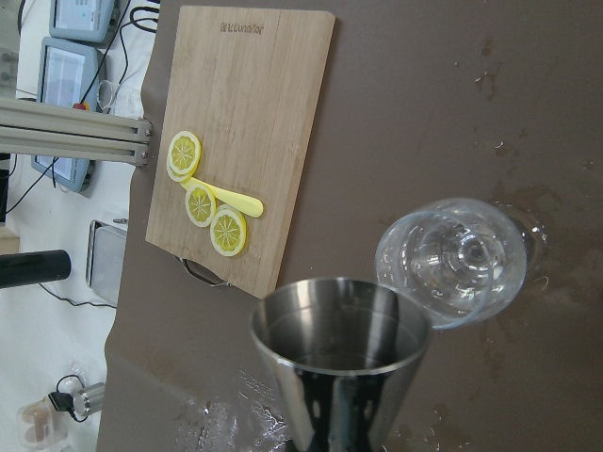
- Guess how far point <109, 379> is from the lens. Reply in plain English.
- Along the camera's viewing axis, point <109, 379> is 29.7 in out.
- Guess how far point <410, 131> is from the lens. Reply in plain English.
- Along the camera's viewing axis, point <410, 131> is 17.0 in out.
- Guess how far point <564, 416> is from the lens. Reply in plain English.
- Along the camera's viewing axis, point <564, 416> is 14.5 in out.
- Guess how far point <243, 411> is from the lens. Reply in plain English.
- Along the camera's viewing axis, point <243, 411> is 22.9 in out.
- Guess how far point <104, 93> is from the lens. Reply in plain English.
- Along the camera's viewing axis, point <104, 93> is 34.4 in out.
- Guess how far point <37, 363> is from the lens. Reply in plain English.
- Along the camera's viewing axis, point <37, 363> is 44.4 in out.
